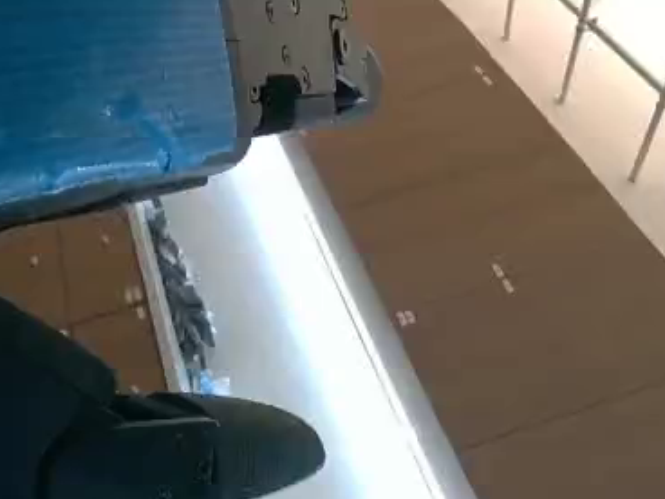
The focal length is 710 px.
- the surface at [181, 230] ↔ the surface at [503, 461] distance: 5.3 ft
- the surface at [127, 266] camera range: 8.0 ft
- the surface at [503, 461] depth (from camera): 5.9 ft
- camera-to-surface at [599, 472] distance: 5.7 ft
- range the surface at [355, 136] to the surface at [127, 266]: 3.1 ft
- distance the surface at [481, 219] to the surface at [604, 375]: 2.1 ft
- distant one of the surface at [604, 375], the surface at [181, 230]: the surface at [181, 230]
